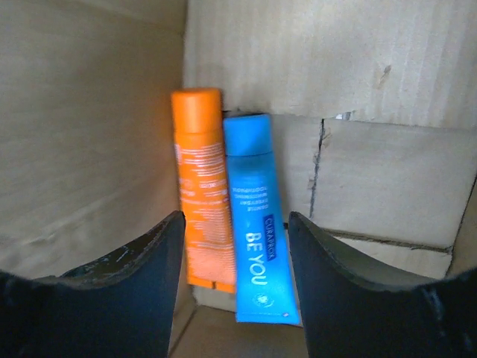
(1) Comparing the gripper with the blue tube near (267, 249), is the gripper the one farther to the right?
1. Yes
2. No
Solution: 2
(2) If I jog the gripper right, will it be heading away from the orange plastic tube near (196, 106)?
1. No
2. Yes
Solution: 2
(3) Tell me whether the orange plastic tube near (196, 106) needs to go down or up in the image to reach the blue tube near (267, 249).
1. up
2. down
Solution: 2
